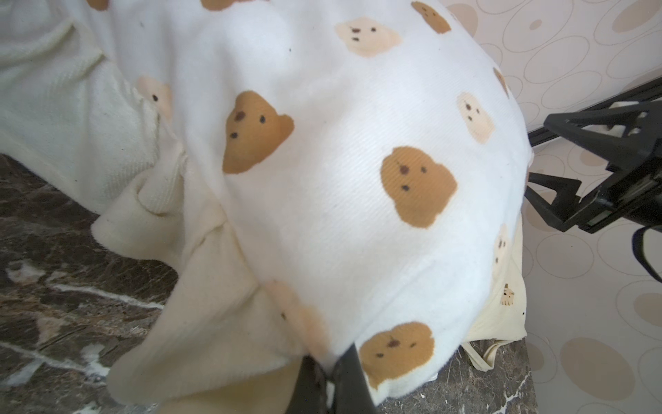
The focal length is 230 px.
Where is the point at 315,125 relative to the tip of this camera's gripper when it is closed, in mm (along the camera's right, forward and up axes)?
(-6, 5, 83)

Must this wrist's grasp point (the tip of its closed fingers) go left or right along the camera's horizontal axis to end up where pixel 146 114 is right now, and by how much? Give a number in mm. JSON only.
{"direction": "left", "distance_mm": 113}

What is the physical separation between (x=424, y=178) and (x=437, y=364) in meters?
0.079

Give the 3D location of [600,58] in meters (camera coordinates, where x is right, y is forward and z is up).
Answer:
(0.593, 0.502, 0.300)

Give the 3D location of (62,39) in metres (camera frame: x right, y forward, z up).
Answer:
(-0.176, 0.153, 0.103)

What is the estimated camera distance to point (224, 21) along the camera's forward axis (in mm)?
120

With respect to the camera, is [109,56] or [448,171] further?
[109,56]

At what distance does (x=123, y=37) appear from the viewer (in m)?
0.146

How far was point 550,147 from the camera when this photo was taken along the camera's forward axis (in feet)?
2.204

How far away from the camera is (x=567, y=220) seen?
0.904 ft

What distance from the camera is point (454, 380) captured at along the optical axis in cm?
35.7

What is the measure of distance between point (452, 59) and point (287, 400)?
0.615 ft

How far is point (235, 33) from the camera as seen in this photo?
0.384ft

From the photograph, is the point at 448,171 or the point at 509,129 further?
the point at 509,129

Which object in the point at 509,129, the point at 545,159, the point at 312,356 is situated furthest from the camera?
the point at 545,159

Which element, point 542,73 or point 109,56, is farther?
point 542,73

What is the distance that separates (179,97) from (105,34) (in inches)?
3.35

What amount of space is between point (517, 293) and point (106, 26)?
0.557m

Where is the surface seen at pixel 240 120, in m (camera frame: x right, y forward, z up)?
(-0.042, 0.110, 0.038)

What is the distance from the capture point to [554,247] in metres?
0.600

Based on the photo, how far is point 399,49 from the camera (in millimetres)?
127

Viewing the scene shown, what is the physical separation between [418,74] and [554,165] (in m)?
0.792

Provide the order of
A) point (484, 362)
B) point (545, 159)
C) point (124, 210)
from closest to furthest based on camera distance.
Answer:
point (124, 210), point (484, 362), point (545, 159)

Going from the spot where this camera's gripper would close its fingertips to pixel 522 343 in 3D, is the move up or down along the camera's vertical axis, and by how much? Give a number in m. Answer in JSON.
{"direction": "down", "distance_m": 0.240}

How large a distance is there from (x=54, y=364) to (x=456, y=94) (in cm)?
28.9

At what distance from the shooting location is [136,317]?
0.563ft

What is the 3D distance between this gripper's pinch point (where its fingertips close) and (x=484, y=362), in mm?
441
